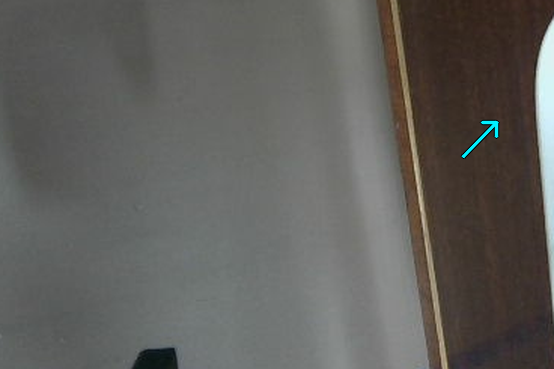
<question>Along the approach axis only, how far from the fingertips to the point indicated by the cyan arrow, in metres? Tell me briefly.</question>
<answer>Still 0.047 metres.</answer>
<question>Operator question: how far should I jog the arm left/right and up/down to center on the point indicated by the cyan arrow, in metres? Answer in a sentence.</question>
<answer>Move 0.034 metres right and 0.049 metres up to align with the point indicated by the cyan arrow.</answer>
